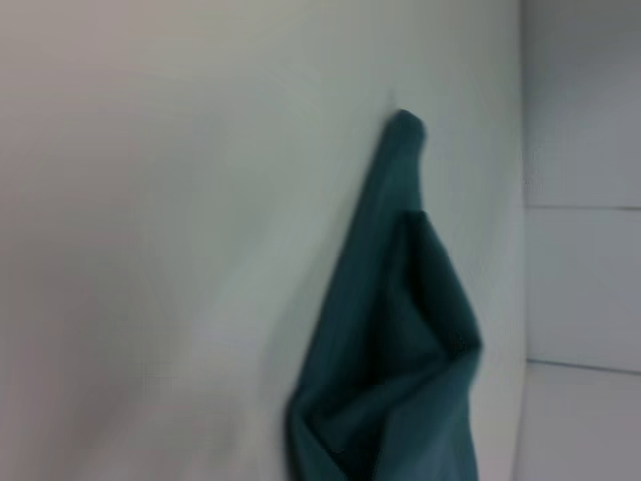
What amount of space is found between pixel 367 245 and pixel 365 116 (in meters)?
0.06

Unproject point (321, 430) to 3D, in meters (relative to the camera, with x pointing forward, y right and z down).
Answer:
(0.234, 0.003, 0.071)

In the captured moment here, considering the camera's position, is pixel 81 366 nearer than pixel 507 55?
Yes

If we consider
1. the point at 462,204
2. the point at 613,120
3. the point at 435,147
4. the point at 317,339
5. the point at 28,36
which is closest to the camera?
the point at 28,36

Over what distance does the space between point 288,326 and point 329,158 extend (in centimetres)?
7.3

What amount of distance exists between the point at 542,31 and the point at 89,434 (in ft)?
3.03

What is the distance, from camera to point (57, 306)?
0.13 metres

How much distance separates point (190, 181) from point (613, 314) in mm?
1129

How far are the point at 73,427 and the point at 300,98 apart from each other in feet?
0.46

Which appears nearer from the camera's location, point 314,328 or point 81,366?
point 81,366

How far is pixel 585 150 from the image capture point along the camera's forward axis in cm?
96.8

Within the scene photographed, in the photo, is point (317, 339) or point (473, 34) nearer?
point (317, 339)

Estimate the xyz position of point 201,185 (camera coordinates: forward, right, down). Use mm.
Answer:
(169, -31, -16)

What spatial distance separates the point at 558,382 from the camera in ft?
3.97

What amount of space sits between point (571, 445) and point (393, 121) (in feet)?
3.21

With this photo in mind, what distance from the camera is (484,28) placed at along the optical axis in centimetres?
60.6

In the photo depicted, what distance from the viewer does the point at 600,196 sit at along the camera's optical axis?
100.3 cm

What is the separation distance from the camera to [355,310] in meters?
0.28

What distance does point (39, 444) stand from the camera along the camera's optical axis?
12.3 cm

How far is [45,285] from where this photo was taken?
122mm

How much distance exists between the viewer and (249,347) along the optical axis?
0.20 metres

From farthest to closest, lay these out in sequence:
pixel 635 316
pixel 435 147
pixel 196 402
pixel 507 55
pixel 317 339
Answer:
1. pixel 635 316
2. pixel 507 55
3. pixel 435 147
4. pixel 317 339
5. pixel 196 402

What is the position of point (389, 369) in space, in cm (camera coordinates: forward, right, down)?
(28.7, 3.5, 5.9)
